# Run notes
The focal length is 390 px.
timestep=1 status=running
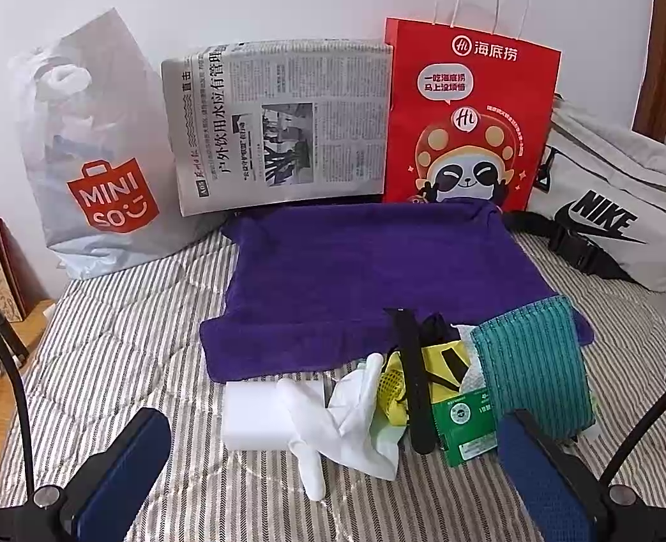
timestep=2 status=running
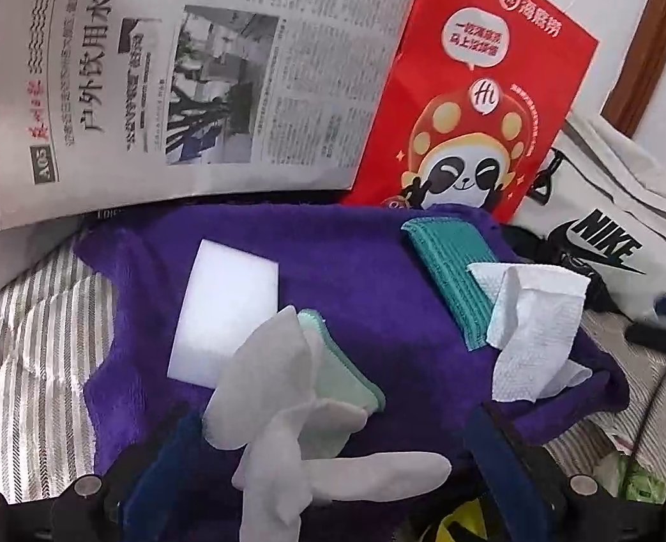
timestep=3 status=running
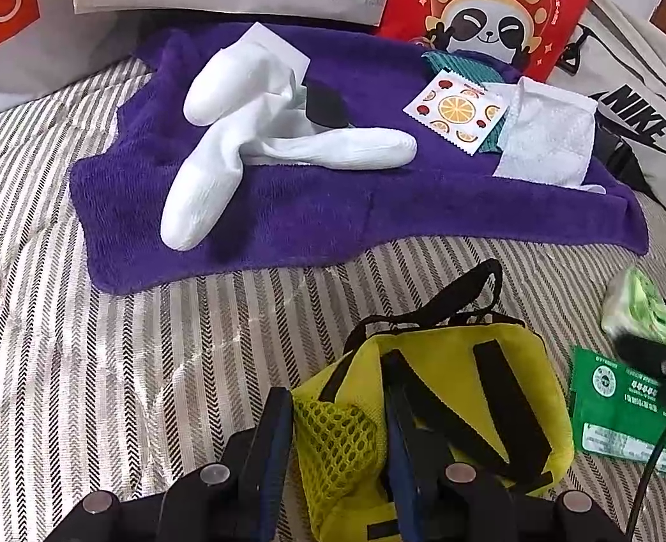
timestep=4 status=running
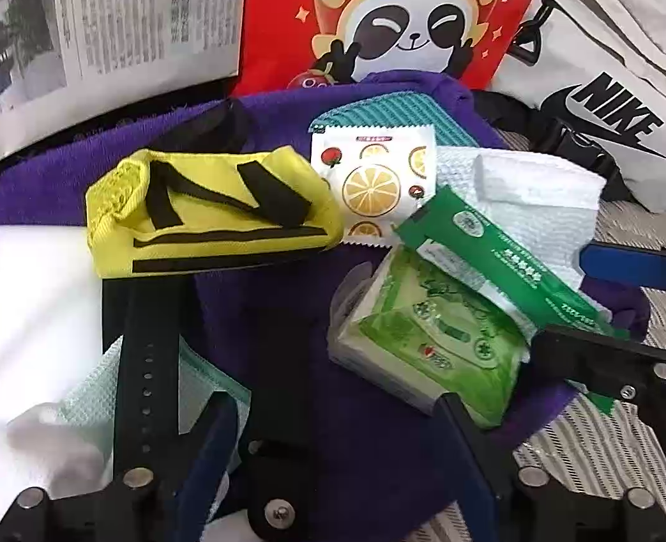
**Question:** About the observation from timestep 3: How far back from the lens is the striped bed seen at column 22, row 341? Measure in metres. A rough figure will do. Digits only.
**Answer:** 0.12

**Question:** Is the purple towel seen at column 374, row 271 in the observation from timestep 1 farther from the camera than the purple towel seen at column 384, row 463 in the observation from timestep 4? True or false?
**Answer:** true

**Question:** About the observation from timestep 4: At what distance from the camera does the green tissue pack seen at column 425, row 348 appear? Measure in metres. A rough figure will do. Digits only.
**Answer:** 0.15

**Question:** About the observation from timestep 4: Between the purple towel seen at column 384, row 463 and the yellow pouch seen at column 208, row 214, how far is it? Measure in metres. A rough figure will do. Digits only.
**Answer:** 0.12

